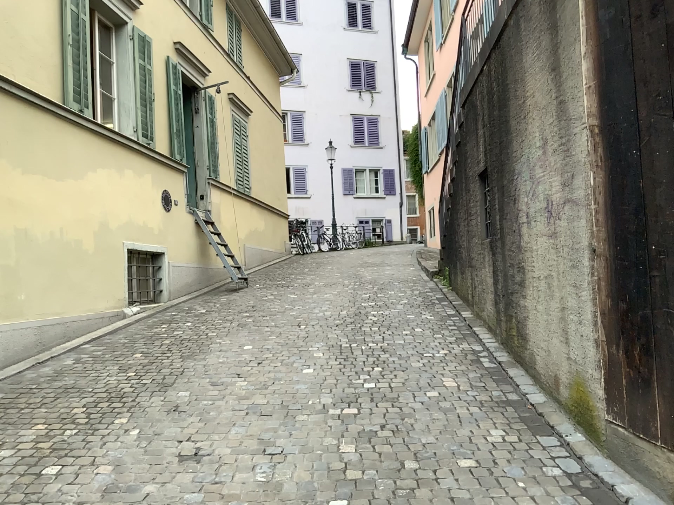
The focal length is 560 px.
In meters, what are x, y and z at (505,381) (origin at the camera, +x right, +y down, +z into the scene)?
(1.39, 1.03, 4.46)

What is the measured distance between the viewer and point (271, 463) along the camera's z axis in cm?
314

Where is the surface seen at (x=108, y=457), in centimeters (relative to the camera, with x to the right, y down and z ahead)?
(-129, 119, 323)

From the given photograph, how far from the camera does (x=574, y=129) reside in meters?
3.26

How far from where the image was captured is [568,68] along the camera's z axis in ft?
10.8

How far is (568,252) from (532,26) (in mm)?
1712

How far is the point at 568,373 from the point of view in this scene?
3512 mm

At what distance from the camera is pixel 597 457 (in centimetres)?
306

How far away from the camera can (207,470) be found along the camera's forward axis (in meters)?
3.06

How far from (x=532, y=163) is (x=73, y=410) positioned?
12.4 feet

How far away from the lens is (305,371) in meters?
4.86

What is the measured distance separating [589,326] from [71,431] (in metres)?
3.27

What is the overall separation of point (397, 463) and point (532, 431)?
38.0 inches

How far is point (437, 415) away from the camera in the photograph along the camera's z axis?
12.4ft

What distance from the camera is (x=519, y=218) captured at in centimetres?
450

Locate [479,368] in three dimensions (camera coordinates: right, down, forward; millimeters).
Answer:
(1268, 992, 4801)

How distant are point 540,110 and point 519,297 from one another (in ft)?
5.05
